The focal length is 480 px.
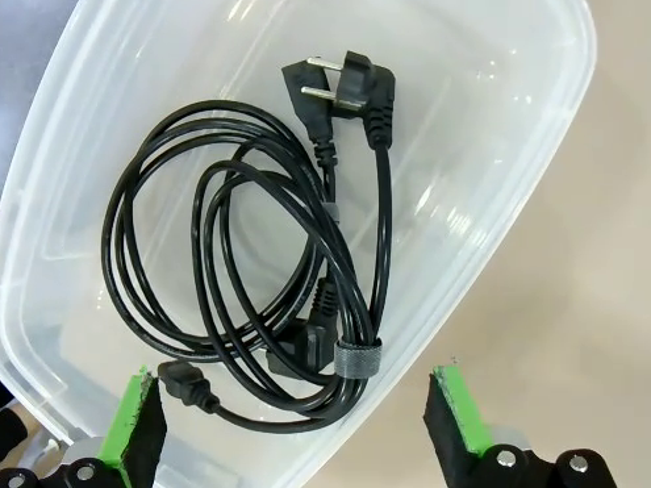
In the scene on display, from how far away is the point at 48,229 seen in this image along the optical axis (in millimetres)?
248

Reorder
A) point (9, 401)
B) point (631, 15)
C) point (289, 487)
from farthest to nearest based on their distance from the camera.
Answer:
point (9, 401)
point (631, 15)
point (289, 487)

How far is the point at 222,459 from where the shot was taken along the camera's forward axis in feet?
1.154

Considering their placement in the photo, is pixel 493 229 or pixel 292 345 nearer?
pixel 493 229

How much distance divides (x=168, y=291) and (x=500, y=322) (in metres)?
0.223

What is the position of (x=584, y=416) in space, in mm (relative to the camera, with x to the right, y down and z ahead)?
(185, 119, 288)

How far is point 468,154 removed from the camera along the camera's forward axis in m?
0.272

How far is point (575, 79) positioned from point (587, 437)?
259mm

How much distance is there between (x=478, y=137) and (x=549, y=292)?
0.351 feet

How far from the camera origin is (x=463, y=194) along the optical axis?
278 mm

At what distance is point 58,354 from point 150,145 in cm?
15.0

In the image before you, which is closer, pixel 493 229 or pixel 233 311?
pixel 493 229

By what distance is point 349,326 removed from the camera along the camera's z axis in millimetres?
197

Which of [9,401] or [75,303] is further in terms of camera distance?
[9,401]

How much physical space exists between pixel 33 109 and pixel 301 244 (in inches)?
6.87

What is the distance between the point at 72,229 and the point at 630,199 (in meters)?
0.353

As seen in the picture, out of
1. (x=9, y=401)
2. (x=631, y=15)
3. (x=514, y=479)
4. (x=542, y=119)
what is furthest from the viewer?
(x=9, y=401)

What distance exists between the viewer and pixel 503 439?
0.342ft

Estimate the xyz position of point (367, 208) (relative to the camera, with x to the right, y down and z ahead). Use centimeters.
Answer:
(2.5, -2.1, 28.5)

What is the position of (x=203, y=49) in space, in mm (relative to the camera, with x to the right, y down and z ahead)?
(-75, -122, 274)

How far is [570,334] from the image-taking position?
0.923ft

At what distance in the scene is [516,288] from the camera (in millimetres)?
284

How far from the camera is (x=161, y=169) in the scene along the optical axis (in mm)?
298
